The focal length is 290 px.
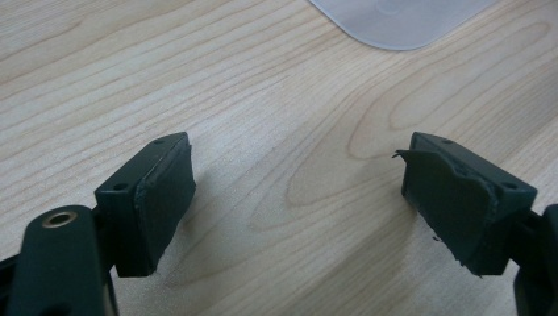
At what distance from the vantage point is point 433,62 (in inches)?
5.09

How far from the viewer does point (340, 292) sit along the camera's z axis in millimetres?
90

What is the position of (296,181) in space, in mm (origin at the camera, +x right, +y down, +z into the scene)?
(6, 8, 105)

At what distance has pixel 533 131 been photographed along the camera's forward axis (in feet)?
0.379

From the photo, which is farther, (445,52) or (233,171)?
(445,52)

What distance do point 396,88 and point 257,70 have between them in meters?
0.061

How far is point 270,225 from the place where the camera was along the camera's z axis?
0.323 ft

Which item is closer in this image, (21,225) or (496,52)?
(21,225)

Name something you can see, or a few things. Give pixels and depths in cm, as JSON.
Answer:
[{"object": "toolbox", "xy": [402, 20], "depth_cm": 13.9}]

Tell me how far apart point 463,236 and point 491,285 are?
0.037 m

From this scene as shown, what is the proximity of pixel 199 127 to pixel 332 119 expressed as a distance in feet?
0.176

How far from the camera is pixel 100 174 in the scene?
106 millimetres

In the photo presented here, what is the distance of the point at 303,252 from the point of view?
0.312 feet

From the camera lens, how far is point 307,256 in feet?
0.310

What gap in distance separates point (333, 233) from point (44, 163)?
111 millimetres

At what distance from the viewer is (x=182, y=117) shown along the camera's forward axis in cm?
11.6

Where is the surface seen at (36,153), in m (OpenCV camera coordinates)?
(-0.094, -0.002, 0.109)

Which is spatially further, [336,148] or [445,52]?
[445,52]
